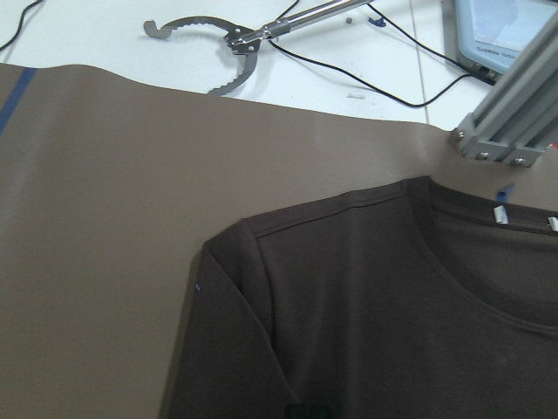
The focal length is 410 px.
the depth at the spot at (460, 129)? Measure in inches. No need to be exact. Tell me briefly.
Relative to the camera, the spot at (460, 129) sits at a depth of 14 inches.

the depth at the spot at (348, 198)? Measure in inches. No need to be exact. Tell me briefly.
Relative to the camera, the spot at (348, 198) sits at a depth of 12 inches.

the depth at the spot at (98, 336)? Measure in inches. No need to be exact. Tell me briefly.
Relative to the camera, the spot at (98, 336) sits at a depth of 10 inches.

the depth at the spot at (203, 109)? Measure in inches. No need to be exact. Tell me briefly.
Relative to the camera, the spot at (203, 109) sits at a depth of 13 inches.

